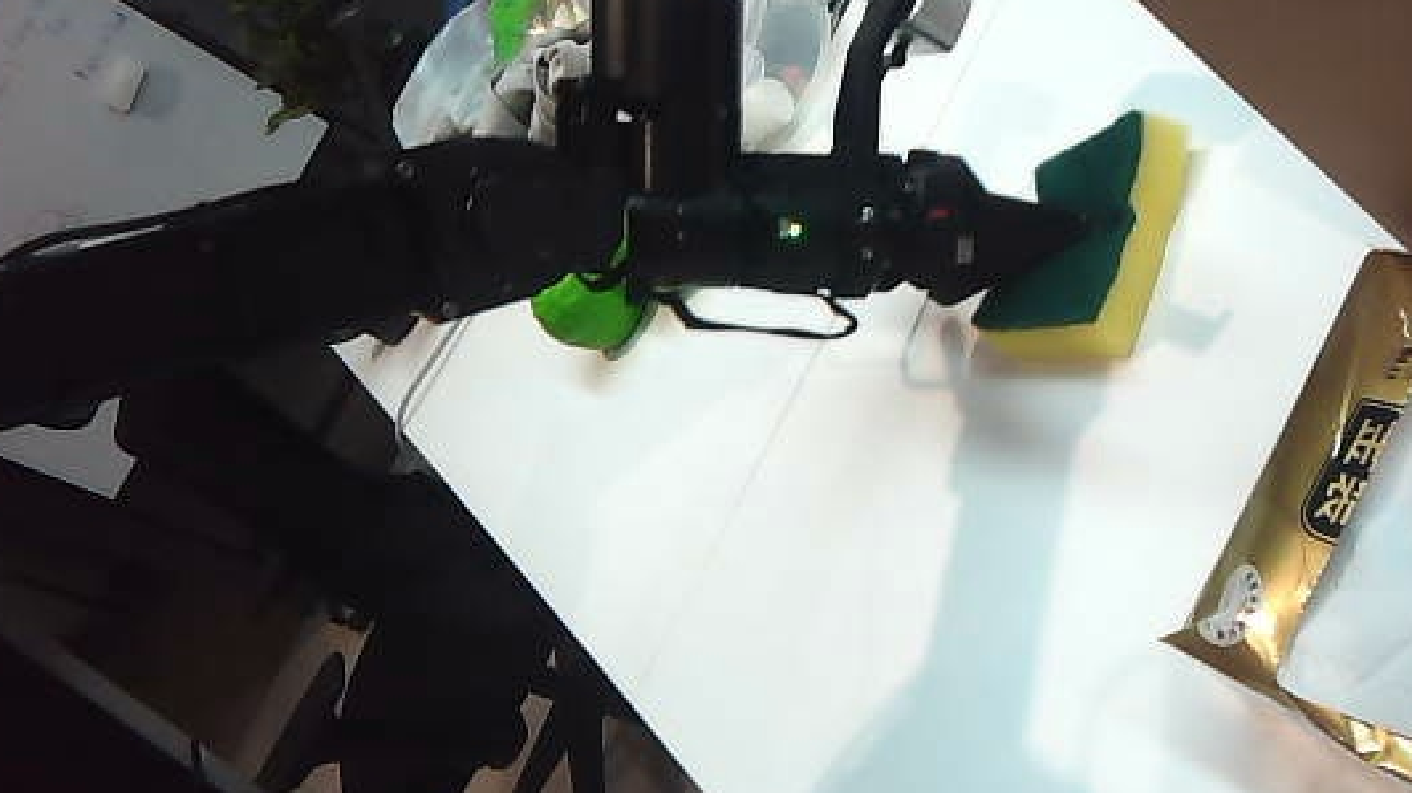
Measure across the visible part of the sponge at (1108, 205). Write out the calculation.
True span ≈ 11.2 cm
Edge pixels: (1040, 362), (1148, 114)
Apparent span = √((1148 − 1040)² + (362 − 114)²) = 270 px
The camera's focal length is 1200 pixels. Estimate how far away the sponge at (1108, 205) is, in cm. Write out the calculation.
Distance from the camera = focal length × true span / apparent span = 1200 × 11.2 / 270 = 49.8 cm
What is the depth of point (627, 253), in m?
0.472
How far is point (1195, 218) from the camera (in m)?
0.498
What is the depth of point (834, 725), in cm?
53.9
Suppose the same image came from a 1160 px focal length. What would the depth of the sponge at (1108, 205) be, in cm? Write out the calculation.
Distance from the camera = focal length × true span / apparent span = 1160 × 11.2 / 270 = 48.1 cm
